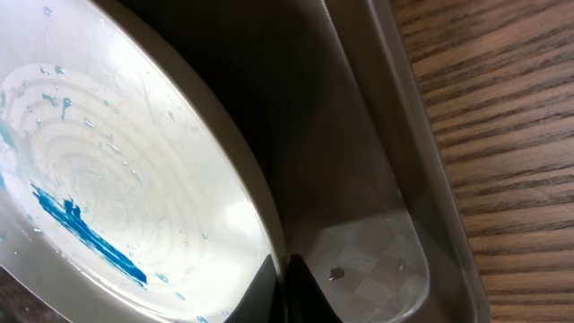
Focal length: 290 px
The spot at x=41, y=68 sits 105 millimetres from the camera.
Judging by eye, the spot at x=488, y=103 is 72 millimetres from the camera.
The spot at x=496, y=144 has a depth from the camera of 75 millimetres.
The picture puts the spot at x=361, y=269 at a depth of 108 millimetres.
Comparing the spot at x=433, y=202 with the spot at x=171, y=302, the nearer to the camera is the spot at x=433, y=202.
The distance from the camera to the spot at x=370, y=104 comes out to 80 millimetres.
